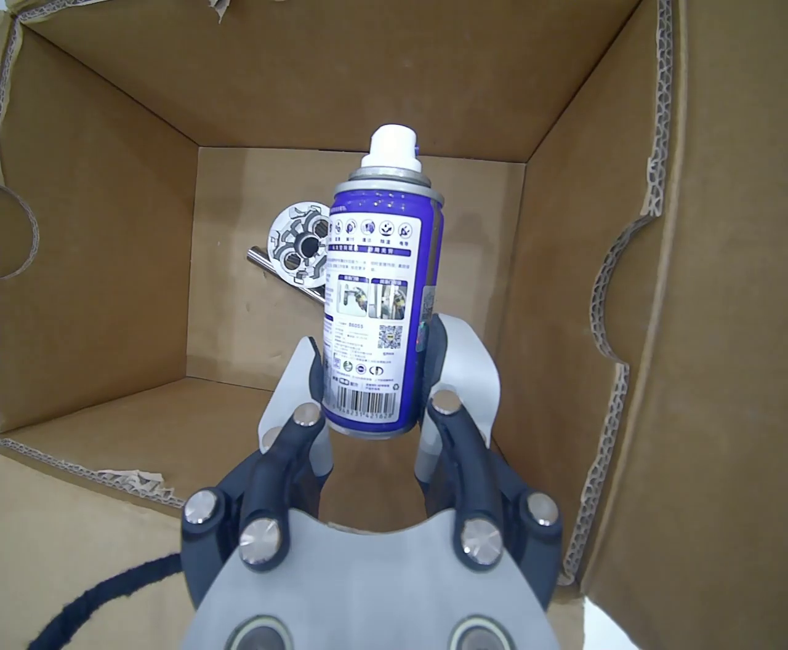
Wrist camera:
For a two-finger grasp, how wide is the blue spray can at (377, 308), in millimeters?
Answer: 39
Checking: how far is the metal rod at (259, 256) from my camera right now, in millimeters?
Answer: 251
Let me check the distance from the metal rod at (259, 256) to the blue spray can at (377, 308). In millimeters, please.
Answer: 193
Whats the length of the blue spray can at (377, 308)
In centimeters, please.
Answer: 11.1
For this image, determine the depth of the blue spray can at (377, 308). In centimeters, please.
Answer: 9.8
